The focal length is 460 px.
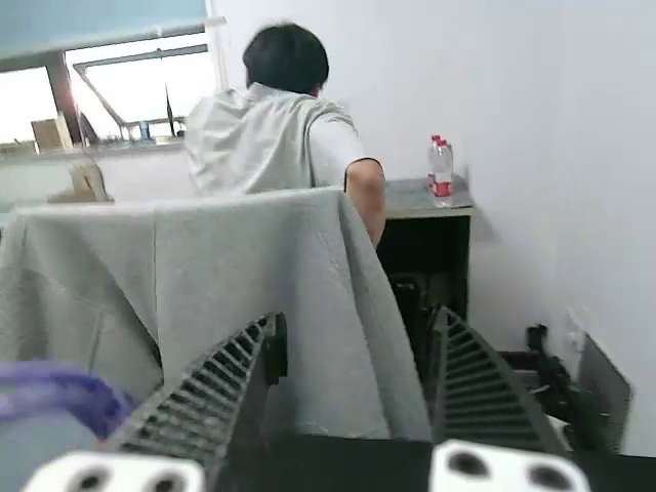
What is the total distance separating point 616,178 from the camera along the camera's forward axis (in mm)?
1161

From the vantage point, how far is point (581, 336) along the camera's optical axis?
141.6 cm

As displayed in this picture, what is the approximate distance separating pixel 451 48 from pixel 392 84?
0.24 m

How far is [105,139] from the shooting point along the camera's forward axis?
8.326 feet

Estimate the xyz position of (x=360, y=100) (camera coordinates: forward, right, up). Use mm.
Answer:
(1825, 151, 550)

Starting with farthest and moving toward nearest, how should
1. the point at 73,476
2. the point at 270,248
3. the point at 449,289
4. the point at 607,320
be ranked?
the point at 449,289, the point at 607,320, the point at 270,248, the point at 73,476

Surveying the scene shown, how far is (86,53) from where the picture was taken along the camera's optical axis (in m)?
2.39

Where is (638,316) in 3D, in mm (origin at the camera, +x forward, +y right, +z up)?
(1091, 741, -176)

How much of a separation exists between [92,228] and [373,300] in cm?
38.8

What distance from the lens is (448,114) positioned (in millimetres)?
1682

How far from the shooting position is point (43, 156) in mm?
2555

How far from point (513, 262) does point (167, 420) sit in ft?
5.76

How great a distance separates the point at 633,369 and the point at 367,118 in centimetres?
121.4

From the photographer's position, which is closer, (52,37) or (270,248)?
(270,248)

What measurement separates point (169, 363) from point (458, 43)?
4.823 feet

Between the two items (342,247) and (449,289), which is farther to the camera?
(449,289)

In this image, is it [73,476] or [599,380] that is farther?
[599,380]

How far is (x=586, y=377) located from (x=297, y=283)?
1.18 meters

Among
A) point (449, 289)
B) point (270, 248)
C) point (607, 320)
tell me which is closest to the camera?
point (270, 248)

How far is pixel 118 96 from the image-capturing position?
2.44 metres

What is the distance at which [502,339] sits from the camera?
180.2 centimetres

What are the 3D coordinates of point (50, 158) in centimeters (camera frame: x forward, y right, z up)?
(254.8, -148.1, 45.2)

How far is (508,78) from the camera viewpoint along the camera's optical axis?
155.0 centimetres
